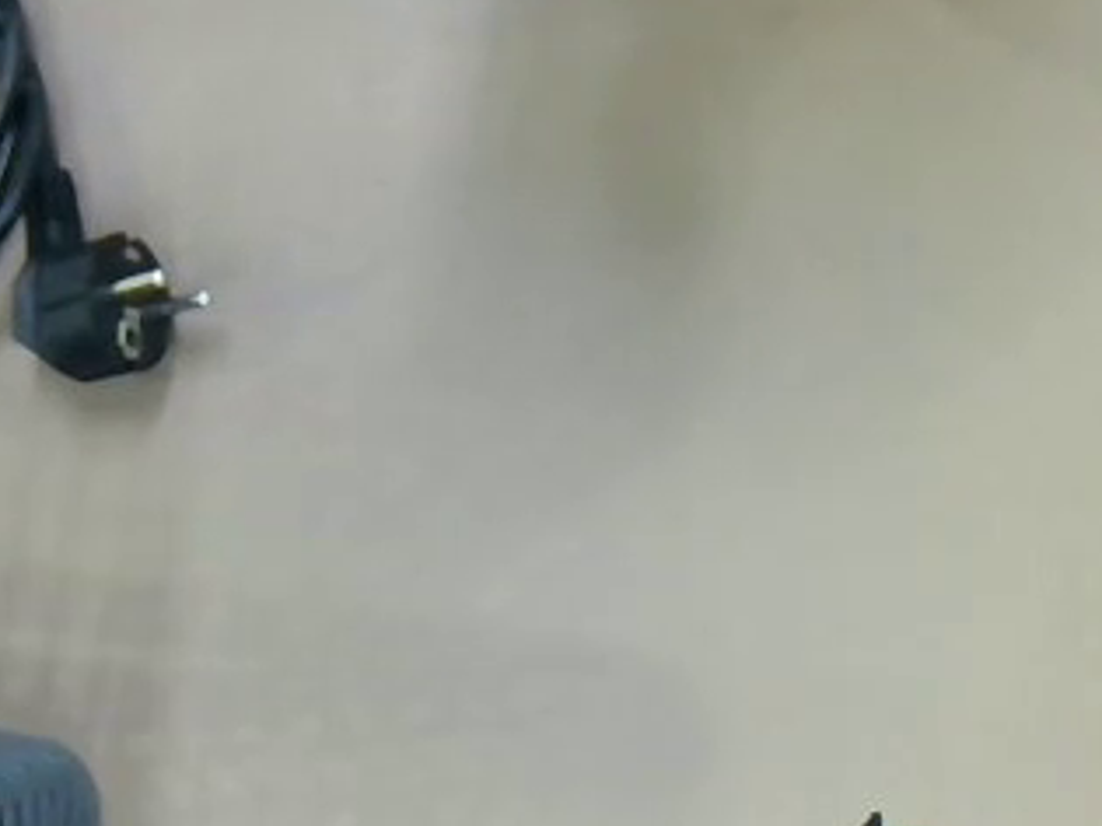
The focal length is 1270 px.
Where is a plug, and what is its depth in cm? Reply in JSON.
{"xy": [92, 306], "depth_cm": 30.8}
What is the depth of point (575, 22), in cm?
33.2
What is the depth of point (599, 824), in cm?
33.3
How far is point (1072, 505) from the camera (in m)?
0.328
